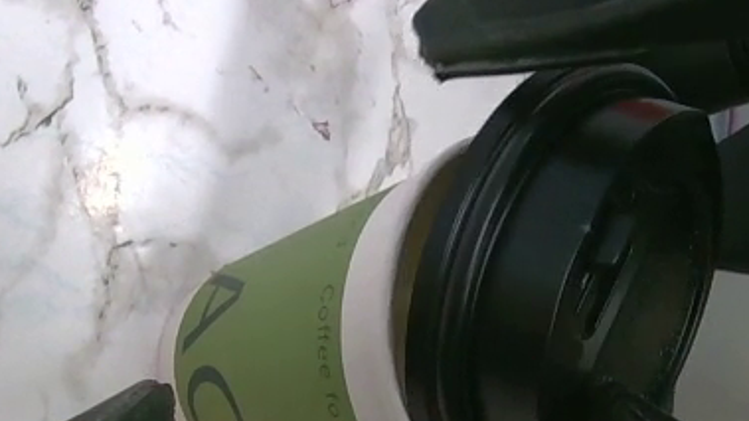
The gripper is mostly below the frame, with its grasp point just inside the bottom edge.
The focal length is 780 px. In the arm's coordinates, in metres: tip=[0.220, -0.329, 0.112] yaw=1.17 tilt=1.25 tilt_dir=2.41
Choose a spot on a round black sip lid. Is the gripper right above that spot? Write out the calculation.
Round black sip lid: pixel (566, 271)
Going straight down, the gripper lands at: (377, 403)
Gap right in the image: about -0.003 m
Gap up in the image: about 0.016 m
Image right, in the arm's axes = (cos(yaw), sin(yaw)) = (cos(1.17), sin(1.17)) = (0.390, 0.921)
Image up, in the arm's axes = (-sin(yaw), cos(yaw)) = (-0.921, 0.390)
Move = gap right * image right + gap up * image up = -0.003 * (0.390, 0.921) + 0.016 * (-0.921, 0.390) = (-0.016, 0.003) m
Goal = tip + move = (0.220, -0.329) + (-0.016, 0.003) = (0.204, -0.326) m
Distance to move = sqrt((-0.016)^2 + 0.003^2) = 0.016 m
Lined up (within 0.02 m)? 0.016 < 0.02, so yes
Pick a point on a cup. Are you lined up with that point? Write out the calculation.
Cup: pixel (283, 350)
Going straight down, the gripper lands at: (377, 403)
Gap right in the image: about -0.008 m
Gap up in the image: about 0.012 m
Image right, in the arm's axes = (cos(yaw), sin(yaw)) = (cos(1.17), sin(1.17)) = (0.390, 0.921)
Image up, in the arm's axes = (-sin(yaw), cos(yaw)) = (-0.921, 0.390)
Move = gap right * image right + gap up * image up = -0.008 * (0.390, 0.921) + 0.012 * (-0.921, 0.390) = (-0.014, -0.003) m
Goal = tip + move = (0.220, -0.329) + (-0.014, -0.003) = (0.206, -0.332) m
Distance to move = sqrt((-0.014)^2 + (-0.003)^2) = 0.014 m
Lined up (within 0.02 m)? 0.014 < 0.02, so yes
